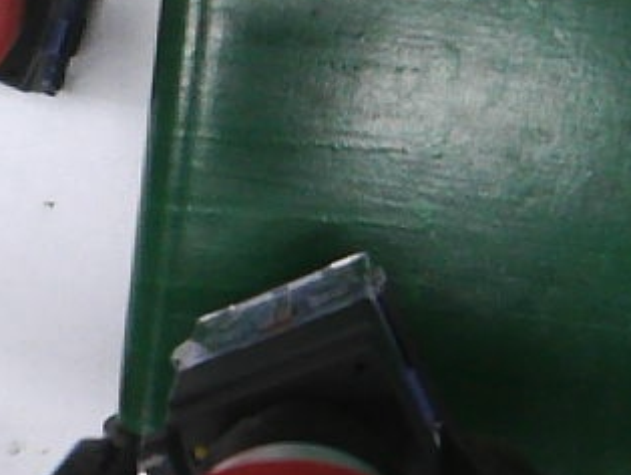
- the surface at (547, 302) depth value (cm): 19.8
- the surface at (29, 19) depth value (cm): 21.5
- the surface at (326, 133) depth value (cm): 19.2
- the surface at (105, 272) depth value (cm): 26.8
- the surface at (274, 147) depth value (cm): 19.2
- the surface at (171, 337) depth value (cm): 19.7
